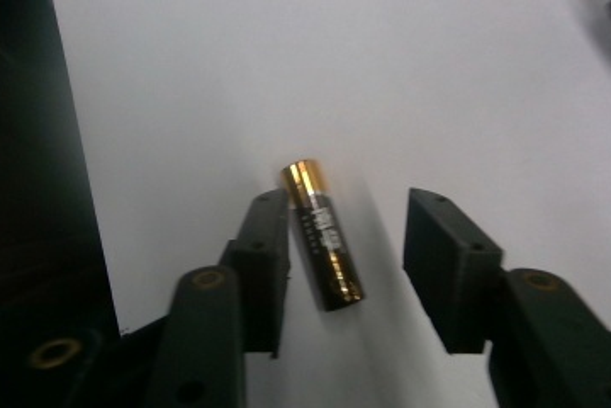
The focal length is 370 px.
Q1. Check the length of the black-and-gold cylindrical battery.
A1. ~5 centimeters

